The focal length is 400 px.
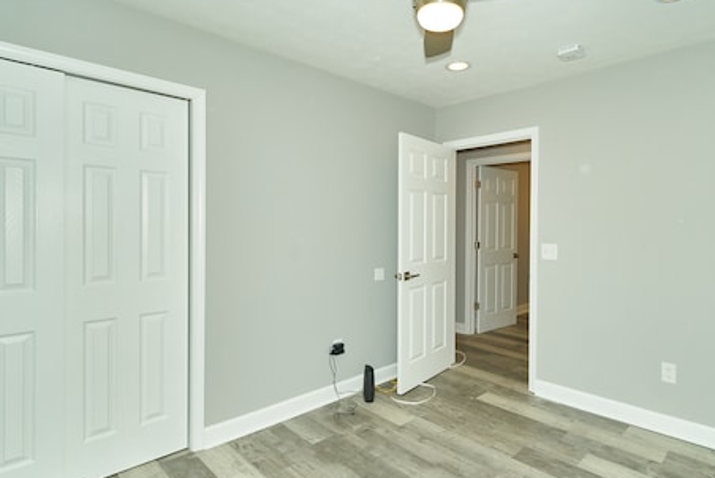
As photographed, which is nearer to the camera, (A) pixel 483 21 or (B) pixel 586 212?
(A) pixel 483 21

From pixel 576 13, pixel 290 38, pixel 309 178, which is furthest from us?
pixel 309 178

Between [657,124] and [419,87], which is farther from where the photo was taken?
[419,87]

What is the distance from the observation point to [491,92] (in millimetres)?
3370

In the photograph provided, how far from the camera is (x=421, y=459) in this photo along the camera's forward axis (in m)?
2.36

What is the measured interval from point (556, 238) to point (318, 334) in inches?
80.1

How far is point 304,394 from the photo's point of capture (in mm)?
3006

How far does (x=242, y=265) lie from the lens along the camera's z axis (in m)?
2.69

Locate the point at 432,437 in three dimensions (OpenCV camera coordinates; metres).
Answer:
(0.50, 1.29, 2.59)

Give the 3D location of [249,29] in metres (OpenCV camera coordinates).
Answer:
(-0.64, -1.26, 2.41)

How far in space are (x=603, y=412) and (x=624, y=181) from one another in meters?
1.70

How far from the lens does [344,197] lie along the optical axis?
3.22m

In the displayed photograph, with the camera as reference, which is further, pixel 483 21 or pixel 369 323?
pixel 369 323

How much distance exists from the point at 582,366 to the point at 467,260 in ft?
7.09

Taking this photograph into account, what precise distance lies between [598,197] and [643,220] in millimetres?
340

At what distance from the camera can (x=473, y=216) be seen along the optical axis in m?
4.95

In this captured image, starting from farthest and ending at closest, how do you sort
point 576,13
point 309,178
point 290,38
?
point 309,178, point 290,38, point 576,13

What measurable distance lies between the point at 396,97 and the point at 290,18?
1509mm

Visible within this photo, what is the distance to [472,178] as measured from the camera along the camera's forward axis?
4930mm

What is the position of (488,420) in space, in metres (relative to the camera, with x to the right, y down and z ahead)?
(0.94, 1.29, 2.78)

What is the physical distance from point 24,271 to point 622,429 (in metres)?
3.62

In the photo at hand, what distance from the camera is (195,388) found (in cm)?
252

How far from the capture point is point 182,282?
2495mm
